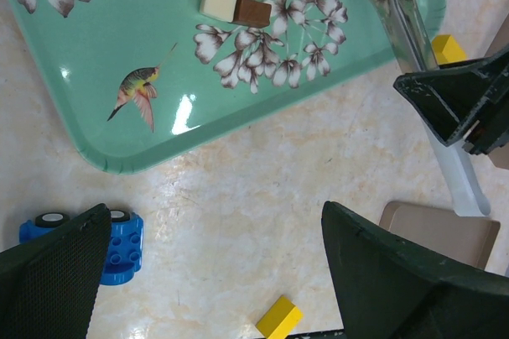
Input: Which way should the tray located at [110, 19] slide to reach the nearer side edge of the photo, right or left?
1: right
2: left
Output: 2
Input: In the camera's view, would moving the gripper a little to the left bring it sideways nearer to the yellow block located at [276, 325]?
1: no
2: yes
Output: 1
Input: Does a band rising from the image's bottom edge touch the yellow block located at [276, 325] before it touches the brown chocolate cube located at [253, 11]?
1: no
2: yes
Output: 2
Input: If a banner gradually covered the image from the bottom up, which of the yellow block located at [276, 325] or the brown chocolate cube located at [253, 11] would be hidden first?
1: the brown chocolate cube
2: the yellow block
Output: 2
